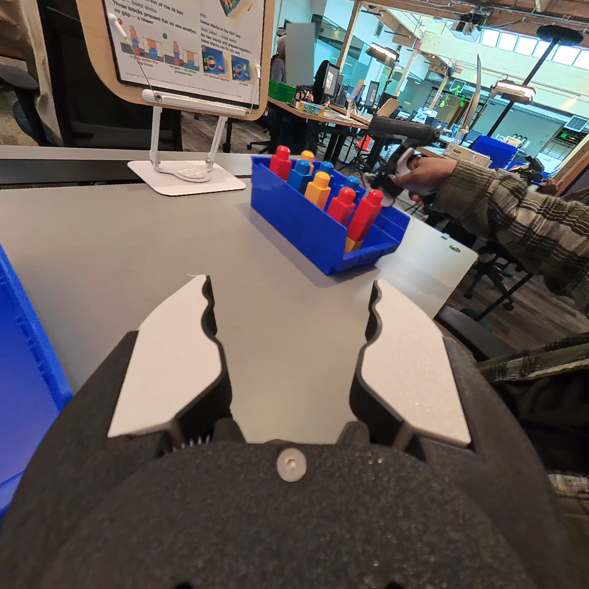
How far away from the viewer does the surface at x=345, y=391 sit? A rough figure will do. The depth is 29 centimeters.
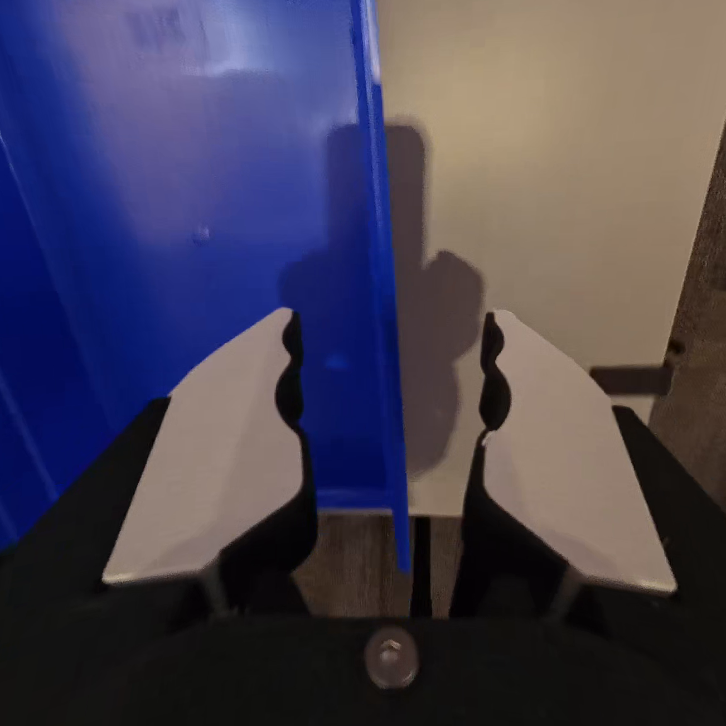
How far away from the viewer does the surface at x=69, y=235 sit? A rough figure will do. The depth is 25 centimeters.
